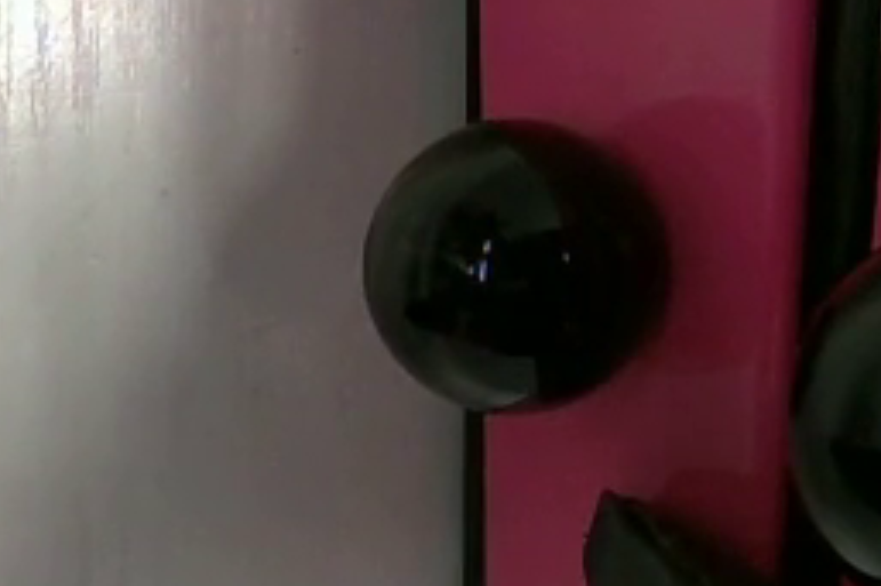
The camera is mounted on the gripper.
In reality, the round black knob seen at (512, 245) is 1.1 inches wide.
